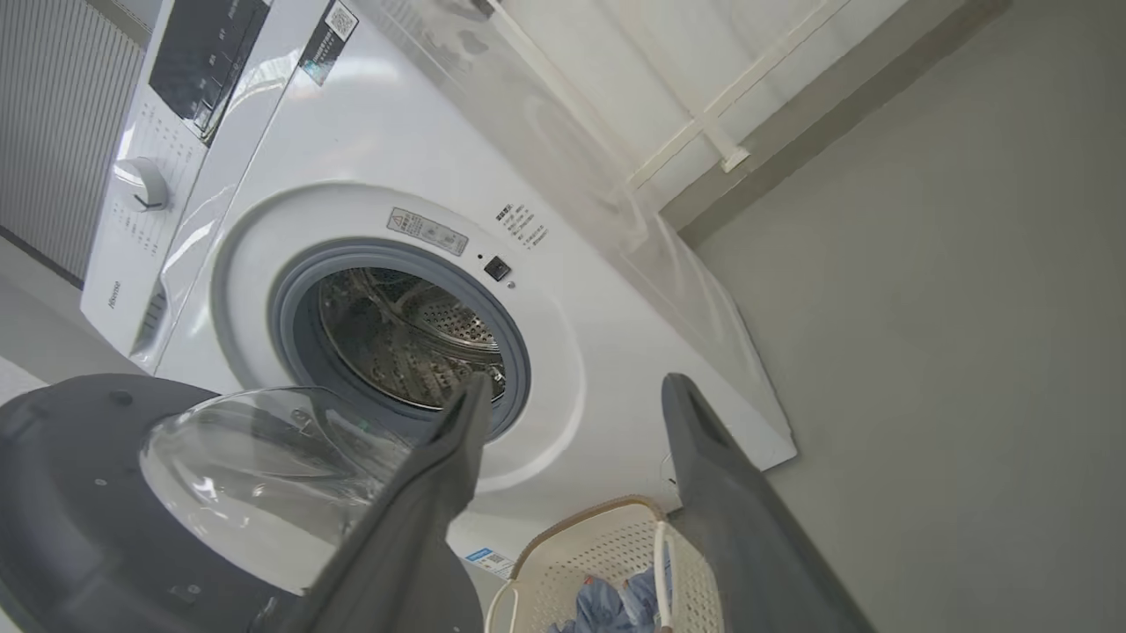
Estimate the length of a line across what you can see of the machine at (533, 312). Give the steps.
True size ≈ 79.1 cm
Edge pixels: (139, 79), (783, 460)
Apparent size = sqrt((783 - 139)^2 + (460 - 79)^2) = 748 px
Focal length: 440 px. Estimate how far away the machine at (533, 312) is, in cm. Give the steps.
Depth = focal length * true size / apparent size = 440 * 79.1 / 748 = 46.5 cm
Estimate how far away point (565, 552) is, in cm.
63.8
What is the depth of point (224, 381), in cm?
57.1
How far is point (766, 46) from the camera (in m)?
1.040
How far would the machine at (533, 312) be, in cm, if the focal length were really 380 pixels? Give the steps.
Depth = focal length * true size / apparent size = 380 * 79.1 / 748 = 40.2 cm
